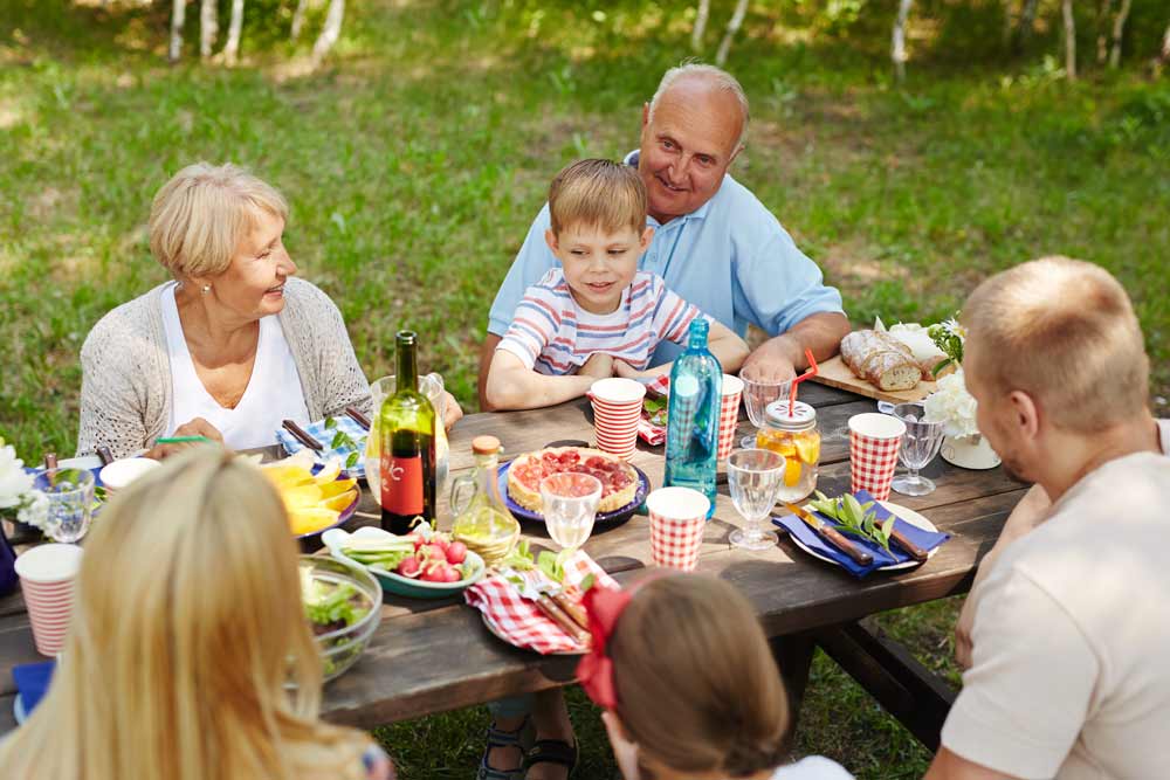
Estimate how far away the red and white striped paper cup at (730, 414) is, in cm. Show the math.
Endpoints: (734, 376), (722, 463)
Real span ~ 22.0 cm
Apparent span = sqrt((734 - 722)**2 + (463 - 376)**2) = 88 px
Focal length ~ 1140 px
Depth = focal length * real span / apparent span = 1140 * 22.0 / 88 = 285.0 cm
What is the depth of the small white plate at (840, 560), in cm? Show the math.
Endpoints: (798, 548), (943, 533)
Real span ~ 32.7 cm
Apparent span = sqrt((943 - 798)**2 + (548 - 533)**2) = 146 px
Depth = focal length * real span / apparent span = 1140 * 32.7 / 146 = 255.3 cm
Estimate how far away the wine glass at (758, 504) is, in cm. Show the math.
Endpoints: (758, 448), (745, 549)
Real span ~ 21.5 cm
Apparent span = sqrt((758 - 745)**2 + (549 - 448)**2) = 102 px
Depth = focal length * real span / apparent span = 1140 * 21.5 / 102 = 240.3 cm
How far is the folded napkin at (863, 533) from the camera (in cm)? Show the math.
Endpoints: (772, 519), (949, 539)
Real span ~ 37.6 cm
Apparent span = sqrt((949 - 772)**2 + (539 - 519)**2) = 178 px
Depth = focal length * real span / apparent span = 1140 * 37.6 / 178 = 240.8 cm
